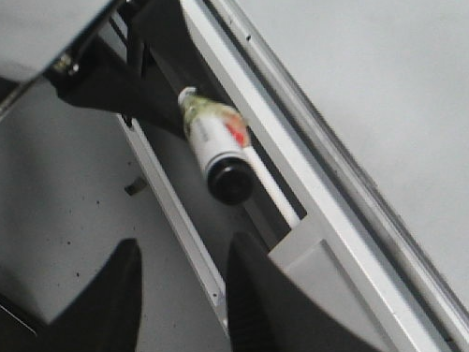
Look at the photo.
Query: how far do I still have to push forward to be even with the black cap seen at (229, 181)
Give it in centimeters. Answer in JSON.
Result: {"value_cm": 2.4}
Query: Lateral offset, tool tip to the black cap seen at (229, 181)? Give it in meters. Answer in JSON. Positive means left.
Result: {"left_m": -0.012}
